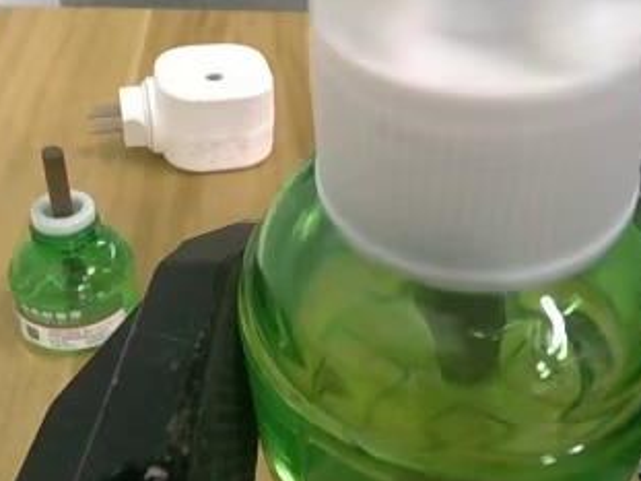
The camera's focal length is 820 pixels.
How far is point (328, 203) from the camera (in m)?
0.065
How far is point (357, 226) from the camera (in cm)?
6.3
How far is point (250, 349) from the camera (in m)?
0.073
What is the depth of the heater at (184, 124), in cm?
39.0
